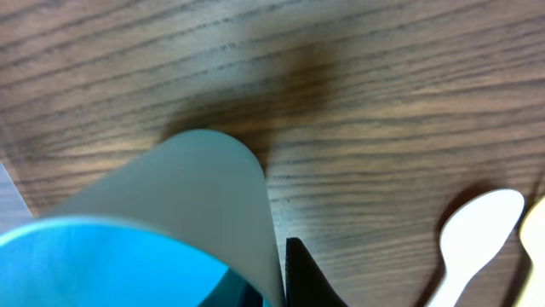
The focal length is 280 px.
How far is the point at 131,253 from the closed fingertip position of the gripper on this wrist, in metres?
0.057

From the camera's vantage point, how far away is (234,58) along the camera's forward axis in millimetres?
119

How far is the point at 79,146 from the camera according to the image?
137 millimetres

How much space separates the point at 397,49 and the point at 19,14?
6.24 inches

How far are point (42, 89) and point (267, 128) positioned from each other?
106 mm

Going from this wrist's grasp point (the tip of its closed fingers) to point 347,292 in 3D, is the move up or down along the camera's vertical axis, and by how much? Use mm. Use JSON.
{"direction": "down", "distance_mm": 52}

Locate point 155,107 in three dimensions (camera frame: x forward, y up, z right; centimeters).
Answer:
(12.8, 2.1, -5.3)

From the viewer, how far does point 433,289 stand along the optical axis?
0.168m

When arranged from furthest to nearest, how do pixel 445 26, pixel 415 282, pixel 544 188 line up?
pixel 415 282
pixel 544 188
pixel 445 26

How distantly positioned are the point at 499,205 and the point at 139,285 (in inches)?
6.43

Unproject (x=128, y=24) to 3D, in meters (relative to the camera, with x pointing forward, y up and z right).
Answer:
(0.114, 0.053, -0.059)

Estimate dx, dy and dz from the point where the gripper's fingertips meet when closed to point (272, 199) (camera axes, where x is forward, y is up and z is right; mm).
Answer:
(51, 10, 2)

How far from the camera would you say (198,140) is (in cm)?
11.3

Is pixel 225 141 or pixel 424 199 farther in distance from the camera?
pixel 424 199

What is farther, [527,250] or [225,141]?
[527,250]

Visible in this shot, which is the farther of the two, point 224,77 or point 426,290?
point 426,290

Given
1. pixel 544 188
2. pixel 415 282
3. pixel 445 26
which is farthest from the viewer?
pixel 415 282

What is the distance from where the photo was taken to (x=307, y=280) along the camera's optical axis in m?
0.064

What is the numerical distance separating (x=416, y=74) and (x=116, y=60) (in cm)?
13.1

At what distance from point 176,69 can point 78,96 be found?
0.162 ft

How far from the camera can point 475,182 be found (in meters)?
0.138

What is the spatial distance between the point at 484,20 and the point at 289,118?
0.287ft

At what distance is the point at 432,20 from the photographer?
4.35 inches

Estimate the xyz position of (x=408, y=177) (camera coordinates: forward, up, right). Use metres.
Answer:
(0.138, -0.013, 0.070)

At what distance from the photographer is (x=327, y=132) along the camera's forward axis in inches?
5.14

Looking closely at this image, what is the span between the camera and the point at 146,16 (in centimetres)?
11.3

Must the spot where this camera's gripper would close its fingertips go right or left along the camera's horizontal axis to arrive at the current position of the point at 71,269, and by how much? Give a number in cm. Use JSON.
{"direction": "left", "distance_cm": 6.2}
